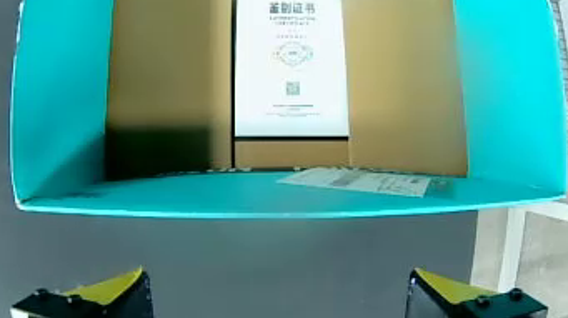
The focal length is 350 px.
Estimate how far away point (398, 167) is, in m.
0.345
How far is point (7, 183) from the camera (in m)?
0.345
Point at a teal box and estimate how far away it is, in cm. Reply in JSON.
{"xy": [62, 7], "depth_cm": 24.0}
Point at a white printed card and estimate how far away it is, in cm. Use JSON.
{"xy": [290, 59], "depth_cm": 34.8}
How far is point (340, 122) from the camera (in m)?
0.348
